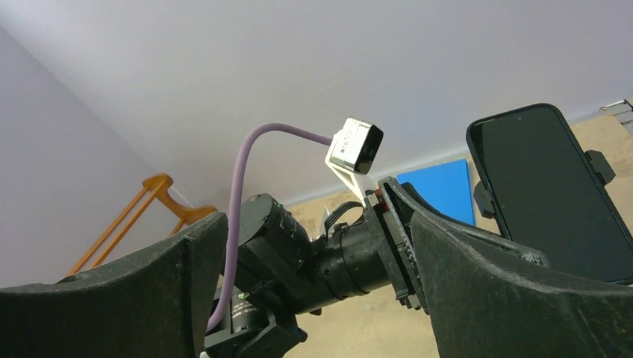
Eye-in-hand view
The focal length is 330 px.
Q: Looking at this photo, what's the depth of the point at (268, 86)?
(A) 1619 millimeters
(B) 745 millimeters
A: (B)
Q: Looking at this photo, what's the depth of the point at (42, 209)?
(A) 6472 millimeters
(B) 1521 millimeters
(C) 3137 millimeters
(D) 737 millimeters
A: (D)
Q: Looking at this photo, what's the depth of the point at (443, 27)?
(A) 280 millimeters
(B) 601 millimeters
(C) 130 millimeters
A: (B)
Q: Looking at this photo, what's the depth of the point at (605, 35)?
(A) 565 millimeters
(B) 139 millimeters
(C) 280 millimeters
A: (A)
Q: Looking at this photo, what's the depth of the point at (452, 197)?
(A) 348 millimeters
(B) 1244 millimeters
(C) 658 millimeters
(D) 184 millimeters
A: (C)
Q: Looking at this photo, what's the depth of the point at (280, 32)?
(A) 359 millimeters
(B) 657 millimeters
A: (B)
